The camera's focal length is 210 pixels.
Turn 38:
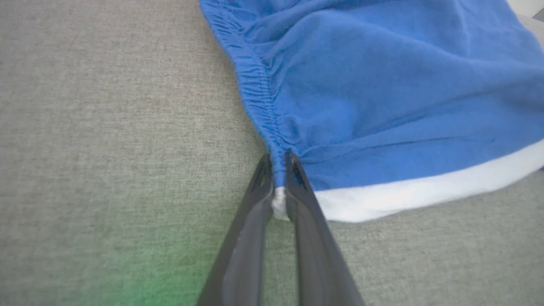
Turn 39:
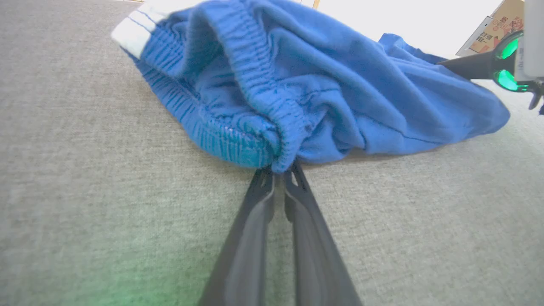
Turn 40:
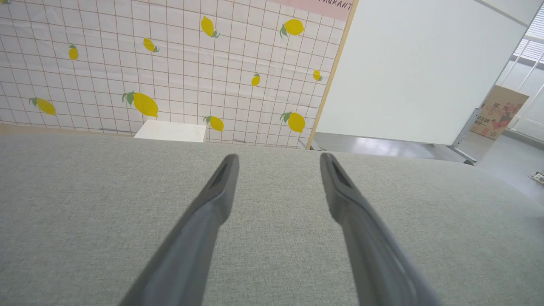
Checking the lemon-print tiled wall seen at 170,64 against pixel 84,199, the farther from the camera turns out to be the lemon-print tiled wall seen at 170,64.
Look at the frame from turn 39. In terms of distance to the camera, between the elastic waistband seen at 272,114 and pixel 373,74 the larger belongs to pixel 373,74.
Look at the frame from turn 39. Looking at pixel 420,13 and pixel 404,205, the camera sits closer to pixel 404,205.
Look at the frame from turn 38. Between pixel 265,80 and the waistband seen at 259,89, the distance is 0.3 inches.
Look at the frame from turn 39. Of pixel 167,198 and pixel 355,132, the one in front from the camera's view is pixel 167,198.
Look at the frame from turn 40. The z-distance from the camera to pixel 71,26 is 23.7 inches.
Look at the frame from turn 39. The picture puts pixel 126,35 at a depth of 3.6 inches.
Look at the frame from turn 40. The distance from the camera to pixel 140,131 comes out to 28.9 inches.
